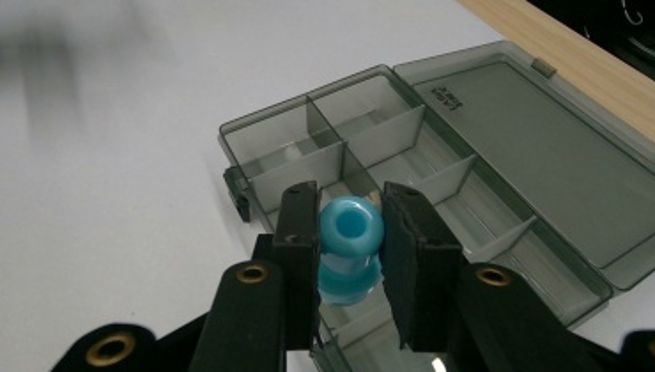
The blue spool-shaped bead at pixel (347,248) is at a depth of 9 centimeters.
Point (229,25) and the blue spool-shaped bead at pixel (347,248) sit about 36 centimeters from each other.
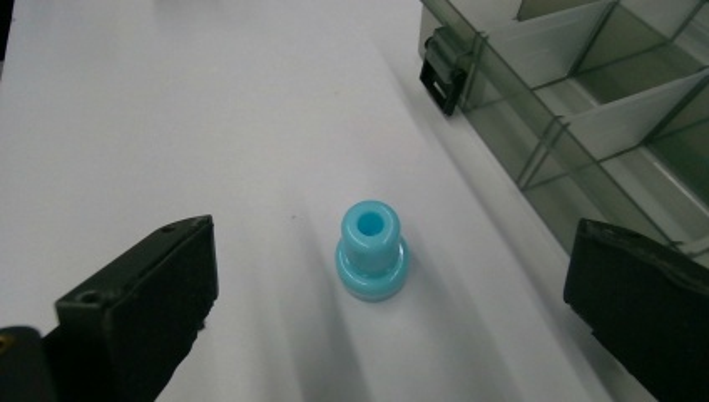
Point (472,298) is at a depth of 13 centimeters.
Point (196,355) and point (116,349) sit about 8 centimeters from each other.
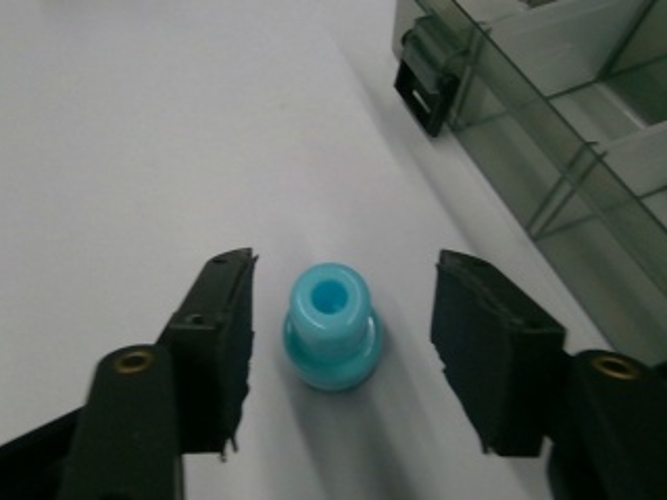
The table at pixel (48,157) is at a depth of 17 centimeters.
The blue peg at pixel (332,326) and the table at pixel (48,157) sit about 14 centimeters from each other.
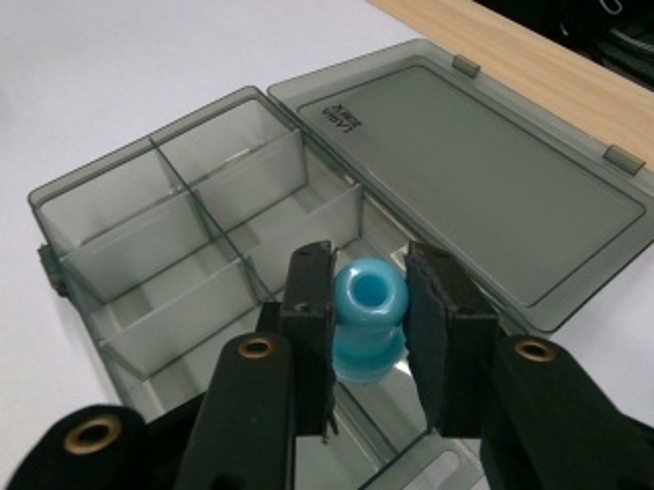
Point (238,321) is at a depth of 21 centimeters.
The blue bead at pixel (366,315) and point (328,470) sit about 12 centimeters from each other.
